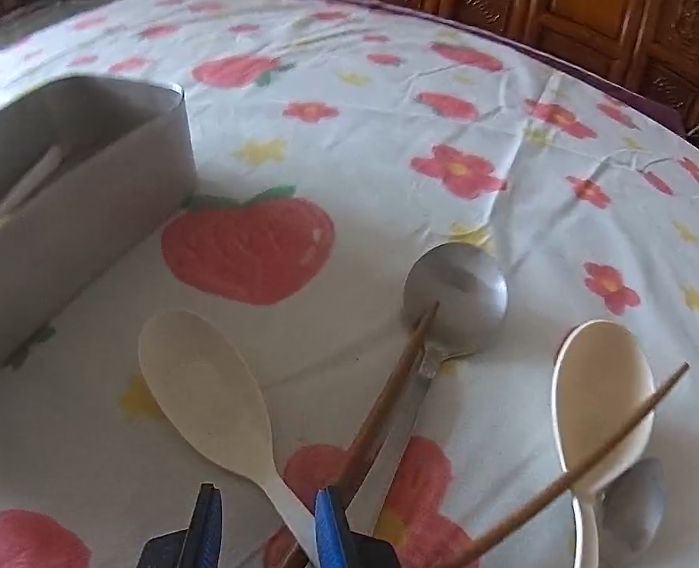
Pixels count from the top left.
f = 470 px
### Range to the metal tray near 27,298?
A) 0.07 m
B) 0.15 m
B

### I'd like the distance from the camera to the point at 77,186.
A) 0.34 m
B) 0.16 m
B

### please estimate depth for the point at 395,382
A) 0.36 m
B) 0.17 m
B

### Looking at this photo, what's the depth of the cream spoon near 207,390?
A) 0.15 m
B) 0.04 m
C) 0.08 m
A

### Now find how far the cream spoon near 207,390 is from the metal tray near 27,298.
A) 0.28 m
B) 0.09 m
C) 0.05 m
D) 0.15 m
B

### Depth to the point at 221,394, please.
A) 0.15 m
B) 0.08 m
A

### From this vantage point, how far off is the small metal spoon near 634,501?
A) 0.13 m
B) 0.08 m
A

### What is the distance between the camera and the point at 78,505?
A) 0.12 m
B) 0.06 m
A

